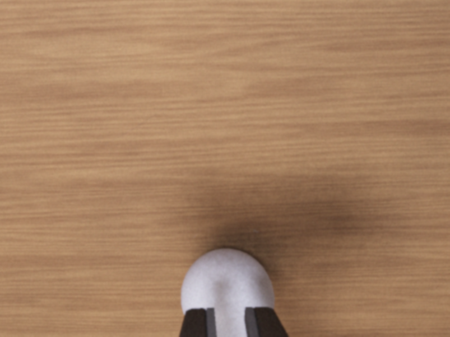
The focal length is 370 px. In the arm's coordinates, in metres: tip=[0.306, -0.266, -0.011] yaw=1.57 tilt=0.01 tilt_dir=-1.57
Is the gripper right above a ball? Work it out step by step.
Ball: pixel (227, 288)
Where the gripper would land: (214, 177)
Gap right in the picture ≈ 0.004 m
Gap up in the picture ≈ -0.031 m
Picture right, in the arm's axes = (cos(yaw), sin(yaw)) = (cos(1.57), sin(1.57)) = (0.001, 1.000)
Picture up, in the arm's axes = (-sin(yaw), cos(yaw)) = (-1.000, 0.001)
Move = gap right × picture right + gap up × picture up = 0.004 × (0.001, 1.000) + (-0.031) × (-1.000, 0.001) = (0.031, 0.004) m
Target = tip + move = (0.306, -0.266) + (0.031, 0.004) = (0.337, -0.262) m
Length of the move = √(0.031² + 0.004²) = 0.031 m
Lined up (within 0.02 m)? 0.031 ≥ 0.02, so no
